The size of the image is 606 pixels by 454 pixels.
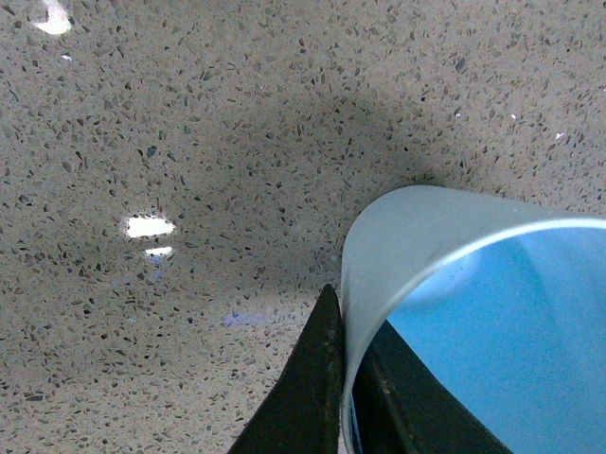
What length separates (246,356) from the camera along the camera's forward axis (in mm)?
155

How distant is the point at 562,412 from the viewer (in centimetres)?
10.6

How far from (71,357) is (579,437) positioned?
16.4 centimetres

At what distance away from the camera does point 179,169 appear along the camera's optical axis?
0.432ft

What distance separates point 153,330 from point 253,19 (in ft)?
0.39

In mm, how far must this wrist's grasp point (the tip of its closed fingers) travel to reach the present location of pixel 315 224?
51

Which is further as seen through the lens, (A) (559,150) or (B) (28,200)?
(A) (559,150)

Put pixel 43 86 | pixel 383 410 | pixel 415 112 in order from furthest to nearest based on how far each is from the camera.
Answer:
pixel 415 112
pixel 43 86
pixel 383 410

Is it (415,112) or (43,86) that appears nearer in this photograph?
(43,86)

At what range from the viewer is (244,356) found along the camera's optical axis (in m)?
0.15

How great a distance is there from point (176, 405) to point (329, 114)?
0.425 ft

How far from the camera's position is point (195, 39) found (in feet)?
0.41

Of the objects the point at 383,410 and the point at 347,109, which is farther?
the point at 347,109

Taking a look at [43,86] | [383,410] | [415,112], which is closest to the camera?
[383,410]

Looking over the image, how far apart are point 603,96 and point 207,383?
0.21 m

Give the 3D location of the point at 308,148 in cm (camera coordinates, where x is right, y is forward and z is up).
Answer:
(0.2, 14.0, 3.1)

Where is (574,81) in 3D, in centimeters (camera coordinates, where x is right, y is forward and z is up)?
(11.3, 15.5, 6.2)

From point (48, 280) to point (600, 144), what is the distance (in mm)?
230

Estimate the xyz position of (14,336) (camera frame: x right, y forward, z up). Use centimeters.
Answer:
(-10.2, 13.2, -3.7)

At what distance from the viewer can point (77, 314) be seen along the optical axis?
13.5 centimetres

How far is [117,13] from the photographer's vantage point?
0.385 feet

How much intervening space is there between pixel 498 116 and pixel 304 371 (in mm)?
135

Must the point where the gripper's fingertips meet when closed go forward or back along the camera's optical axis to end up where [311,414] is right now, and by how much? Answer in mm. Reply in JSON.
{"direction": "back", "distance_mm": 42}

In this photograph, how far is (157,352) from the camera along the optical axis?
0.15 meters

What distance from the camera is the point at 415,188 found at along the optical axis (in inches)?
5.60

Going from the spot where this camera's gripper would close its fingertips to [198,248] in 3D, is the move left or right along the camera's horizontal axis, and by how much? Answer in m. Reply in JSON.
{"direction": "left", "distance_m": 0.049}

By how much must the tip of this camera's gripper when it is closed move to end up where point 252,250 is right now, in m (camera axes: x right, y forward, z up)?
(-0.029, 0.043, 0.012)
